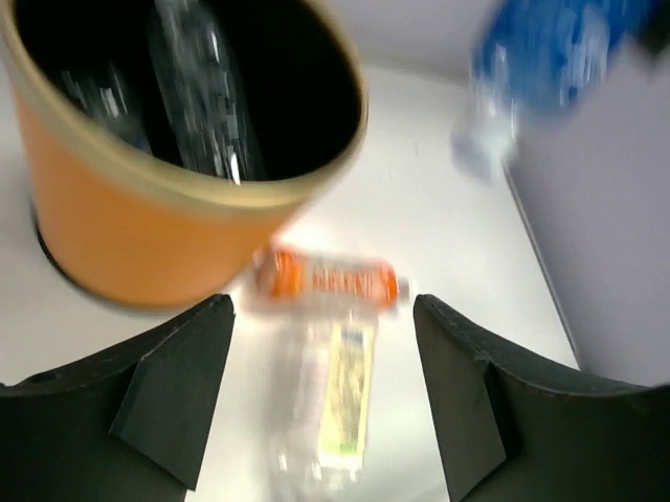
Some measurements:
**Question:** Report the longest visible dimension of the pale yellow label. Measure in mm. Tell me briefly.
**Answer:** around 142mm

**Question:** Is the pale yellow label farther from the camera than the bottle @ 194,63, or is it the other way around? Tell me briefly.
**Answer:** The pale yellow label is more distant.

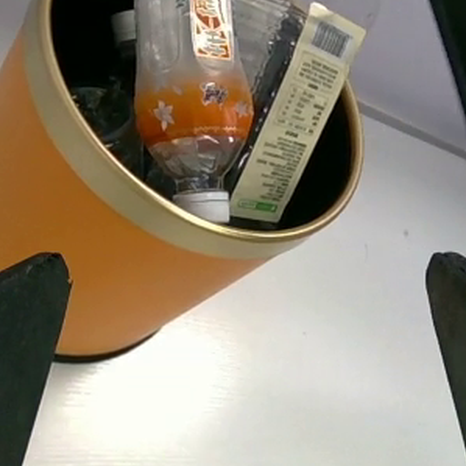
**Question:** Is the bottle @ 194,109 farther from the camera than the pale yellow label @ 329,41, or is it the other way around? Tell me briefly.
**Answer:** The pale yellow label is more distant.

